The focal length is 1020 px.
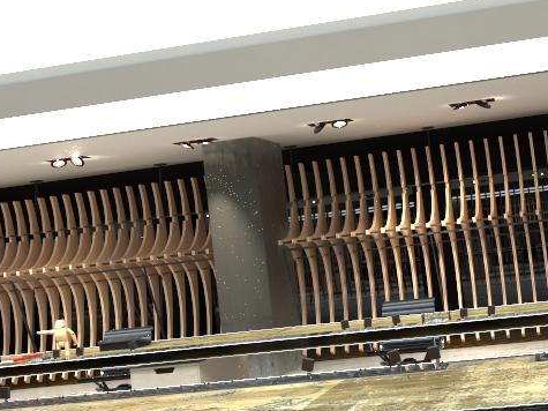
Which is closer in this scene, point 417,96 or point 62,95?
point 62,95

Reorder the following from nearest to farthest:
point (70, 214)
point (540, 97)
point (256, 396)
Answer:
point (256, 396) < point (540, 97) < point (70, 214)

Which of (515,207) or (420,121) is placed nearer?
(420,121)

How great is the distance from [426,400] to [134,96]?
147 inches

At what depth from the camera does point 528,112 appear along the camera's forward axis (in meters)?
12.4

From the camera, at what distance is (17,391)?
13.7m

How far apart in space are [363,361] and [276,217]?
6.65 ft

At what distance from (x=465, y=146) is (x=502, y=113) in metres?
5.46

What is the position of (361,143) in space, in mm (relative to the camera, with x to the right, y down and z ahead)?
(1325, -931, 15368)

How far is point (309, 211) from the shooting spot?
13.2 meters

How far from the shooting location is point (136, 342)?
8.59 metres

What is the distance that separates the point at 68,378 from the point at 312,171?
674 centimetres

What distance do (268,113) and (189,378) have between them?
10.5 ft

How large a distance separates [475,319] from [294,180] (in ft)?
41.6

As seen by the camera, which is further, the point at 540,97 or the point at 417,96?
the point at 540,97

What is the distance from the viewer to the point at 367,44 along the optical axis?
6571mm

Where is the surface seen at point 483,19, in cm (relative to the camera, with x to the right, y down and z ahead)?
(132, -118, 635)

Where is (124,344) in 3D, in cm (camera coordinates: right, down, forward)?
(-123, 115, 862)

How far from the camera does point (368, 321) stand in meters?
7.52

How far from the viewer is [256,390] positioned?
4929 mm

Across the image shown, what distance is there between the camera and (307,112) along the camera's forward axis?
1038cm

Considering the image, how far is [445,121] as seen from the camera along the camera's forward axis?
1250 centimetres

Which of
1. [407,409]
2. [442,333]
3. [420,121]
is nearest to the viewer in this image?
[407,409]
